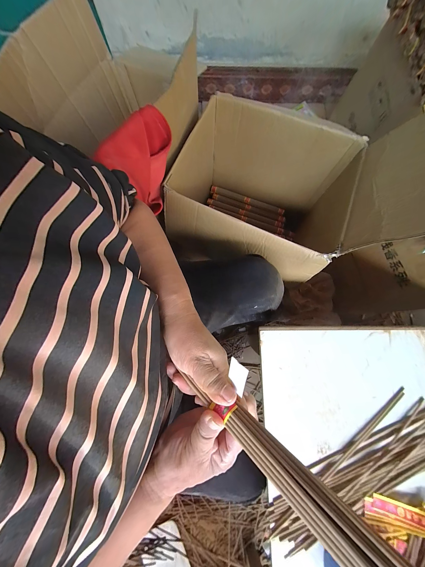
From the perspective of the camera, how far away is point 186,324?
20.2 centimetres

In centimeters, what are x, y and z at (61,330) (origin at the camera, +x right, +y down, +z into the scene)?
(-9.2, 2.9, 11.5)

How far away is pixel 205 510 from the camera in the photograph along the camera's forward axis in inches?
24.50

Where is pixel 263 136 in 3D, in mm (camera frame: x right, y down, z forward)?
(150, -435, 559)

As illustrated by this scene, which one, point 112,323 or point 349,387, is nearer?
point 112,323

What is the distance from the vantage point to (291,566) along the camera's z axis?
34.3cm

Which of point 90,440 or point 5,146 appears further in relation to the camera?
point 90,440

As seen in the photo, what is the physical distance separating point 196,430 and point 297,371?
0.23m

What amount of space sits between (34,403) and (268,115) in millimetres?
686

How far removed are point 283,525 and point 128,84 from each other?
1.10 metres

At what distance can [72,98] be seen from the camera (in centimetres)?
52.5

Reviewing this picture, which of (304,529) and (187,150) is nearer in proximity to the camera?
(304,529)

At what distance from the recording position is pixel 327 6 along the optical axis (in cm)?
77.3

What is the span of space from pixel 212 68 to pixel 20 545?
4.519ft

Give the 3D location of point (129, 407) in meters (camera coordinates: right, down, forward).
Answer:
(-0.068, 0.102, 0.156)

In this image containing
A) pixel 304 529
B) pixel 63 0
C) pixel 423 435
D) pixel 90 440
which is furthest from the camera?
pixel 63 0

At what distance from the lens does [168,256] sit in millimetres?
250

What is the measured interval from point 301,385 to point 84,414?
0.33 m

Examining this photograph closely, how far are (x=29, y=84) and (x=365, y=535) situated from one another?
90.9cm

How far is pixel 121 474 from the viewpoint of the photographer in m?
0.15

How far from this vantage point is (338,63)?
920mm

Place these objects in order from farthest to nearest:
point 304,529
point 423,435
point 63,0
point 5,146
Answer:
point 63,0 → point 423,435 → point 304,529 → point 5,146

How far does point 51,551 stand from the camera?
0.11 meters
